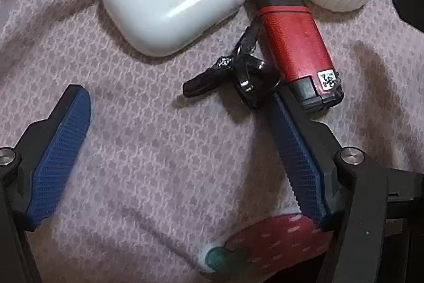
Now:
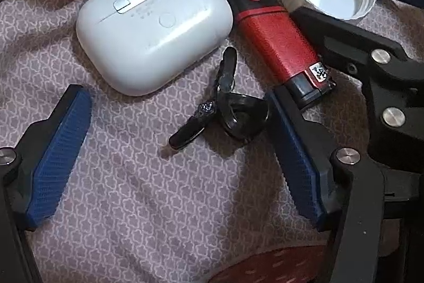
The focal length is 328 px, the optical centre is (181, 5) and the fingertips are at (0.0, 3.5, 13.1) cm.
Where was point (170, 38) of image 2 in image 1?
[190, 2]
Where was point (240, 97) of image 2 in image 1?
[257, 62]
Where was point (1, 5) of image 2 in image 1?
out of view
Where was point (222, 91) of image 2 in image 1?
[241, 52]
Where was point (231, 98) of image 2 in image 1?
[248, 60]
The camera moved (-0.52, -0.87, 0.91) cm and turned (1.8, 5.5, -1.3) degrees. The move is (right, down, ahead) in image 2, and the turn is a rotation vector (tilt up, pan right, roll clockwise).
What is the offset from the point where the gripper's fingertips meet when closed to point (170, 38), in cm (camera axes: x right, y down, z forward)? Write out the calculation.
Match in image 1: (190, 2)
Lens distortion: small
With the camera's turn undone = (190, 2) rotated by (-1.8, -5.5, 1.3) degrees = (158, 12)
Shift in y = 12 - 38 = -26 px
Pixels from centre = 12 - 5 = 7 px
Depth = (focal length * move down - pixels from centre * move ahead) / shift = (328 * (-0.87) - 7 * 0.91) / (-26) = (-285.36 - 6.37) / (-26) = -291.73 / (-26) = 11.2 cm
Right of the camera = (x - centre x) * depth / focal length = (170 - 181) * 11.2 / 328 = -0.4 cm
Down from the camera = (y - centre y) * depth / focal length = (38 - 5) * 11.2 / 328 = 1.1 cm
Offset = (right, down, depth) - fingertips = (-0.4, 1.1, 11.2) - (0.0, 3.5, 13.1) = (-0.4, -2.4, -1.9) cm
If I closed now, would that point be between the fingertips? no
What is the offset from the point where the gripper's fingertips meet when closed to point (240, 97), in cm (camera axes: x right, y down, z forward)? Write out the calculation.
Match in image 1: (257, 62)
Lens distortion: too large to triangulate
Estimated depth: about 11.2 cm
Right of the camera: about 2.1 cm
Down from the camera: about 3.3 cm
Offset = (right, down, depth) - fingertips = (2.1, 3.3, 11.2) - (0.0, 3.5, 13.1) = (2.1, -0.2, -1.9) cm
If I closed now, would that point be between the fingertips? maybe
